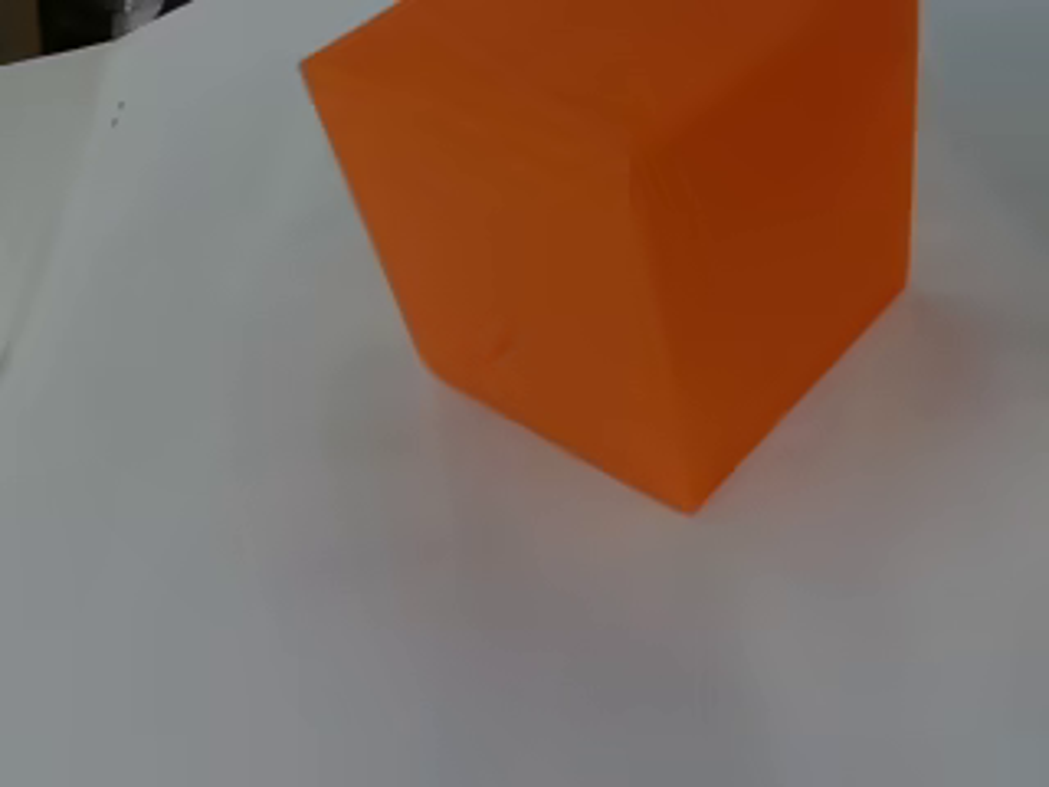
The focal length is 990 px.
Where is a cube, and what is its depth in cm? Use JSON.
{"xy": [640, 231], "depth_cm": 20.1}
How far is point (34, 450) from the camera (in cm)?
32.4
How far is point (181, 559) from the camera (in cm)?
27.6
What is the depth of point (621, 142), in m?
0.193
